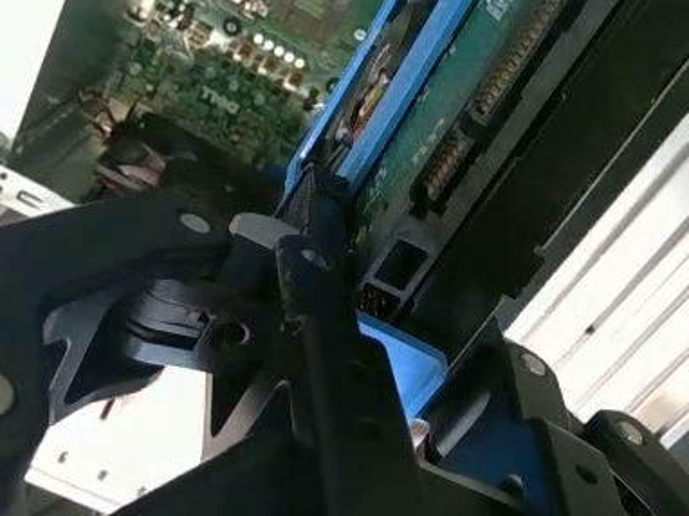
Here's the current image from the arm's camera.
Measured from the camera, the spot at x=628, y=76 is 11.2 cm away.
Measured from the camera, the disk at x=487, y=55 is 11.9 cm away.
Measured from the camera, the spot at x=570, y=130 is 11.6 cm away.
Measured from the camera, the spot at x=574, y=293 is 55.5 cm away.
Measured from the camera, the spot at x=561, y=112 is 11.6 cm away.
